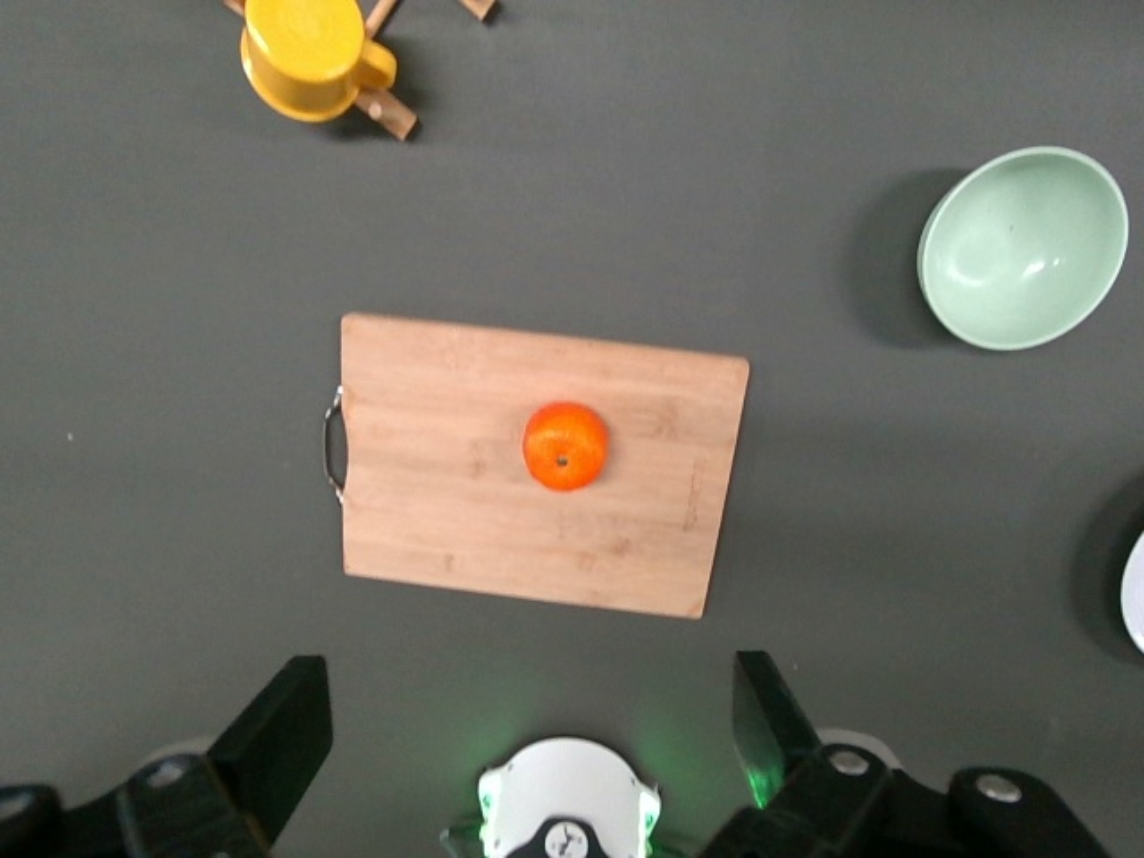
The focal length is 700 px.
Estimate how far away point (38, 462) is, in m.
0.629
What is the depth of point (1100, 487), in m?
0.576
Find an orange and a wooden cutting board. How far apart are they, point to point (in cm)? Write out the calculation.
Orange: pixel (565, 433), depth ≈ 52.2 cm
Wooden cutting board: pixel (442, 504), depth ≈ 60.7 cm
Offset across the image ≈ 12.6 cm
Depth offset = 60.7 - 52.2 = 8.5 cm
Total distance = sqrt(offset across the image^2 + depth offset^2) = sqrt(12.6^2 + 8.5^2) = 15.2 cm
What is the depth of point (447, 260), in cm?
55.1
